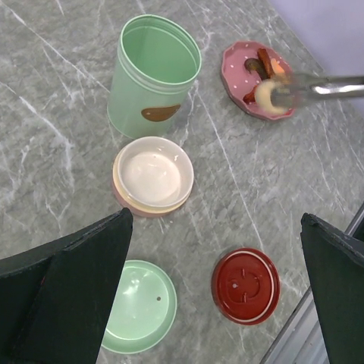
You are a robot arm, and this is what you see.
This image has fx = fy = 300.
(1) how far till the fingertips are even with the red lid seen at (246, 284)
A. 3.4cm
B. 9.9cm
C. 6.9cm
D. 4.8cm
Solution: B. 9.9cm
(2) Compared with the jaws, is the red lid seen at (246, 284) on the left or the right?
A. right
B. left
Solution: A. right
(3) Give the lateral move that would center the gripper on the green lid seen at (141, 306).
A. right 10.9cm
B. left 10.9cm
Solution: B. left 10.9cm
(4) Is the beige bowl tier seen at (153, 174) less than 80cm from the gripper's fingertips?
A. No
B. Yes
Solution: B. Yes
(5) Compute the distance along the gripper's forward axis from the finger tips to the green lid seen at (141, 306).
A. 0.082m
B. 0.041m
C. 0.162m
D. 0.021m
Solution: B. 0.041m
